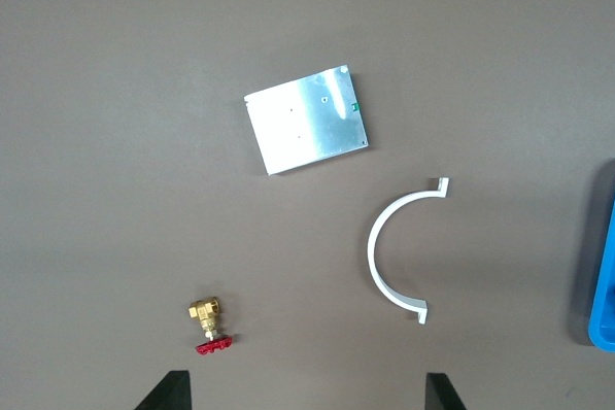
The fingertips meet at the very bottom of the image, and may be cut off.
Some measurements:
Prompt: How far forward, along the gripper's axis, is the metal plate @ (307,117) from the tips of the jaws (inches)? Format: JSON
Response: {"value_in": 13.3}

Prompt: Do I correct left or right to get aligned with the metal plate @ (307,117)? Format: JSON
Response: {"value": "left"}

